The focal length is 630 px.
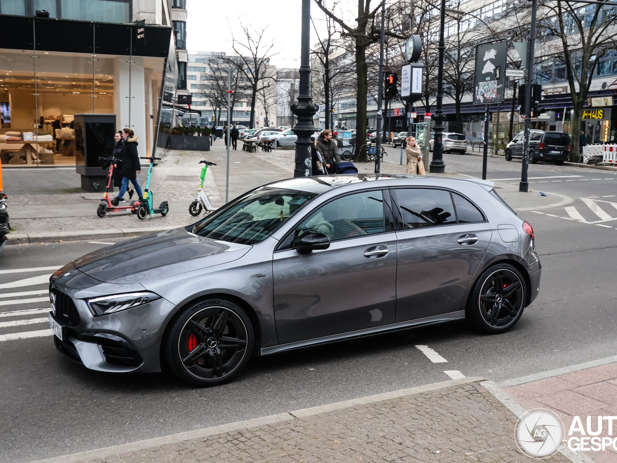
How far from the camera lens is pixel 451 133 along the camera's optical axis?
157 feet

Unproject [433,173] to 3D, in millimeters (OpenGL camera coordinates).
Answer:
(5279, 2426, -26802)

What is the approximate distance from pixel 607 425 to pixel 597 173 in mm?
28823

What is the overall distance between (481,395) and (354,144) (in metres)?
30.0

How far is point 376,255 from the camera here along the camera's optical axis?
17.2 ft

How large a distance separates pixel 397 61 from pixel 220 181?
3492 cm

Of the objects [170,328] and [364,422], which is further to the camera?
[170,328]

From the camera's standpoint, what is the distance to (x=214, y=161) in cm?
3029

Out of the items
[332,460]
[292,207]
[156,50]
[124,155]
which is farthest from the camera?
[156,50]

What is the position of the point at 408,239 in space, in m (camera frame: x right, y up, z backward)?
(0.86, -0.07, -5.46)

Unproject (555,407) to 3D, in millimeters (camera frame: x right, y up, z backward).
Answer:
(1602, -1141, -4136)

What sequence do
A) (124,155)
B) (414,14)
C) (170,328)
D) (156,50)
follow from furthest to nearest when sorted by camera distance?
(414,14) → (156,50) → (124,155) → (170,328)

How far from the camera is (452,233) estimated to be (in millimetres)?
5735

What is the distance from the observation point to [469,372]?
5086 millimetres

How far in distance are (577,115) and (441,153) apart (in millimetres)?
14739

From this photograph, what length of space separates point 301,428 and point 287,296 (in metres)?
1.36

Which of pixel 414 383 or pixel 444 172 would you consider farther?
pixel 444 172

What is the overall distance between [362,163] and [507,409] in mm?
27379

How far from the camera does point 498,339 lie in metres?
5.95

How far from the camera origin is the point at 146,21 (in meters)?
24.8

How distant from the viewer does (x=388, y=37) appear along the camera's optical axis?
32761 millimetres

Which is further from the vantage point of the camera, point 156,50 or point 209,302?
point 156,50

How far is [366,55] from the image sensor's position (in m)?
47.1
